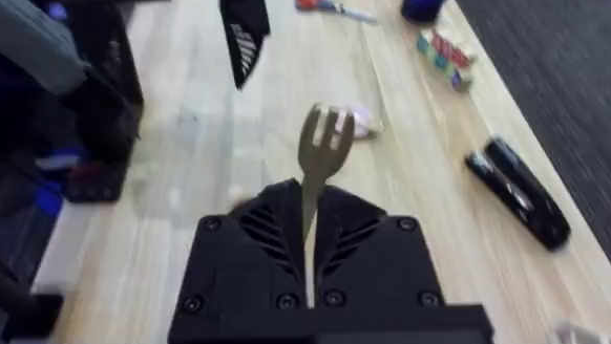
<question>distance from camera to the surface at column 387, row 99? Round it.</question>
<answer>About 28 inches</answer>
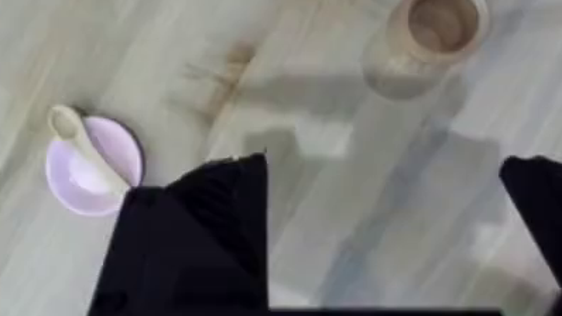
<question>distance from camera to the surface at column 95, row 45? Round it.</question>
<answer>About 16 inches</answer>
